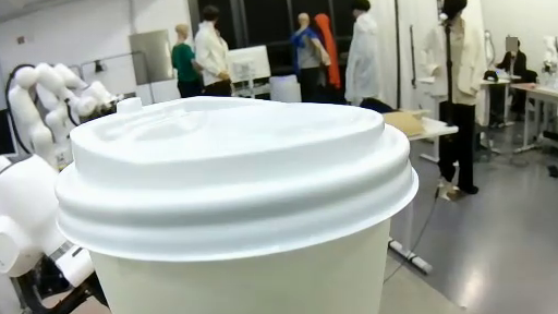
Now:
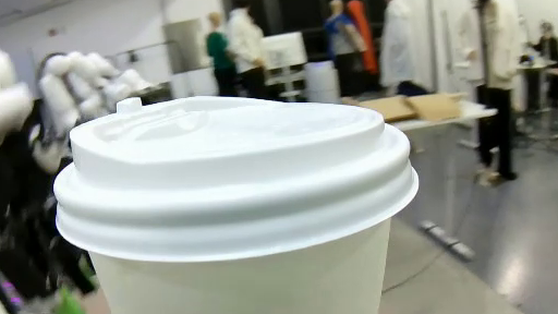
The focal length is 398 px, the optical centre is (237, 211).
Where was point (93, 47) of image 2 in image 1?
[60, 56]
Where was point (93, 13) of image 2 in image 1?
[61, 21]
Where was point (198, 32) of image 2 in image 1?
[165, 43]
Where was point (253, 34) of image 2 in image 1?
[219, 47]
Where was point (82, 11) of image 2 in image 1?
[50, 19]
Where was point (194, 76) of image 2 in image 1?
[159, 88]
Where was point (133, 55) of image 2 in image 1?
[99, 64]
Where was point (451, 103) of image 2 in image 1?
[414, 119]
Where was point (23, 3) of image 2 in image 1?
out of view
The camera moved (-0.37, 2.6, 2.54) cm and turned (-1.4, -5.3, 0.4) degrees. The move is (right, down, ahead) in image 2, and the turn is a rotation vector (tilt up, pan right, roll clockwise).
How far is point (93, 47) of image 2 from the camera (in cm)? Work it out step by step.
Same point in image 1: (60, 56)
Lens distortion: too large to triangulate
Depth by eye ≈ 551.2 cm
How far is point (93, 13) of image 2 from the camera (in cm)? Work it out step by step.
Same point in image 1: (61, 21)
Lens distortion: too large to triangulate
Depth by eye ≈ 532.1 cm
